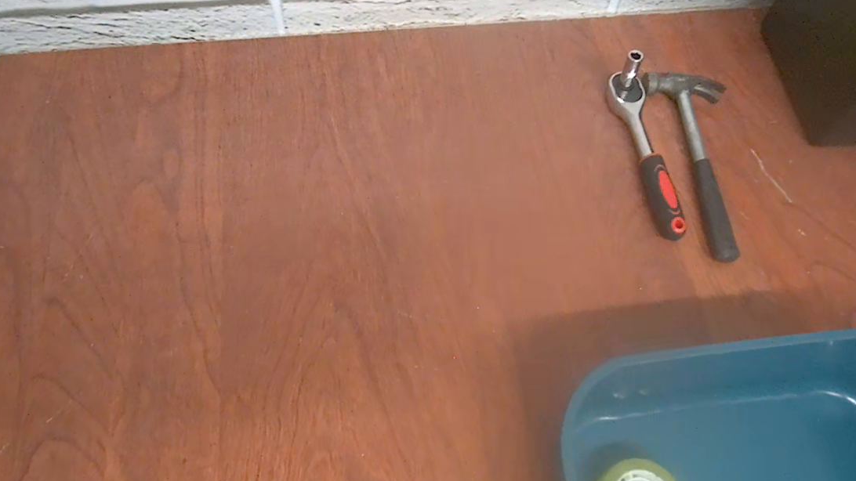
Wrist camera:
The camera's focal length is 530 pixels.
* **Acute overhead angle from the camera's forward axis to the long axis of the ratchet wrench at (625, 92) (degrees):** 4
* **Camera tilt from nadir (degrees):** 31
